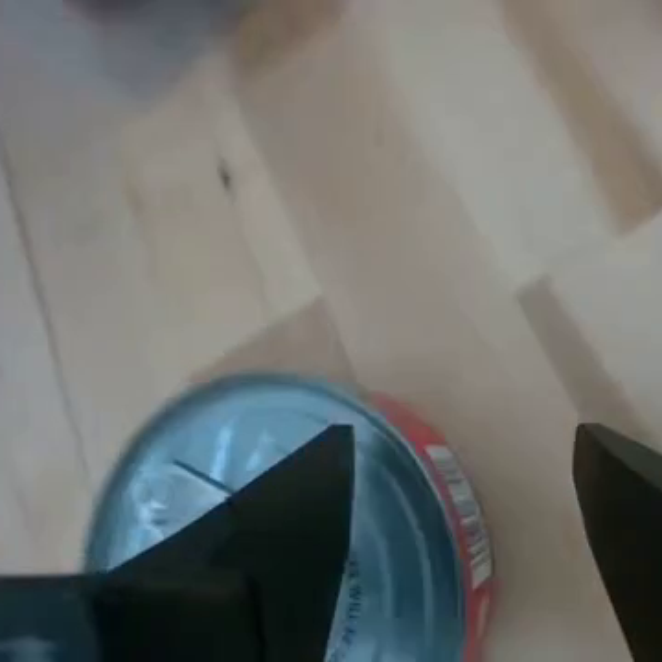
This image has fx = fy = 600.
1. How far must the end effector travel sideways and vertically to aim directly at the can? Use centimetres. Answer in JSON. Use signs: + is right and down.
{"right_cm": -1.0, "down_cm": 2.5}
